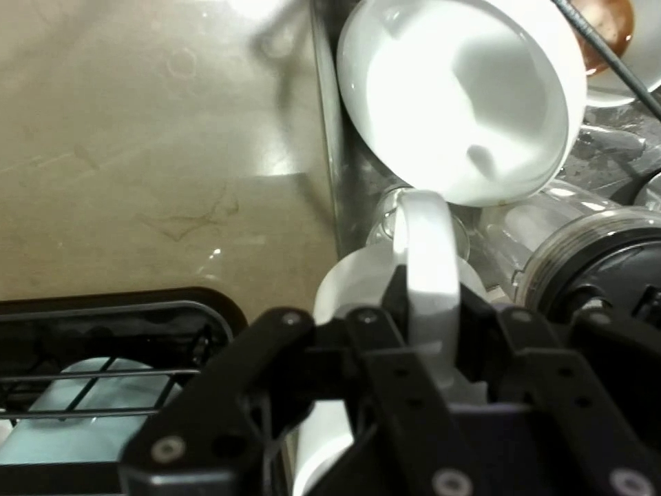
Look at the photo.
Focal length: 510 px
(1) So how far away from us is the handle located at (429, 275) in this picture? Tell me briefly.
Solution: 14.4 cm.
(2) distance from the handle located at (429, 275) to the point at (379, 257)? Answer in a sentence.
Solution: I get 6.4 cm.
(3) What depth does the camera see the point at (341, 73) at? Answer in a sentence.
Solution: The depth is 33.9 cm.
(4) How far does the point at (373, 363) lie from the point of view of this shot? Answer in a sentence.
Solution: The point at (373, 363) sits about 9.7 cm away.
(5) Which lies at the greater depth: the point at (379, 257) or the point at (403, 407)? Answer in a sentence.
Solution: It's the point at (379, 257).
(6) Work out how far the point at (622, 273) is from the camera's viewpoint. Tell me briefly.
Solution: Around 23.8 cm.
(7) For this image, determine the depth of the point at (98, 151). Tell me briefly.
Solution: Estimated at 24.8 cm.
